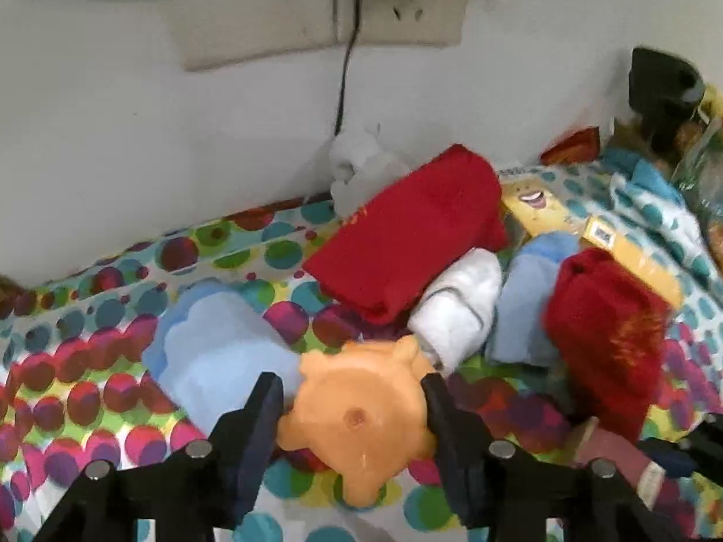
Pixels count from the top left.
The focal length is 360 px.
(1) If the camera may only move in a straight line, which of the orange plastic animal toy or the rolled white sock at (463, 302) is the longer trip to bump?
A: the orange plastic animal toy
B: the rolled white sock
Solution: B
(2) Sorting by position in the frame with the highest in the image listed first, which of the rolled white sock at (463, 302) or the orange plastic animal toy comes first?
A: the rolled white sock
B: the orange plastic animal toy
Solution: A
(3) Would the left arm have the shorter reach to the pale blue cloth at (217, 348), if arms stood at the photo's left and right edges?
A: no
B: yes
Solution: B
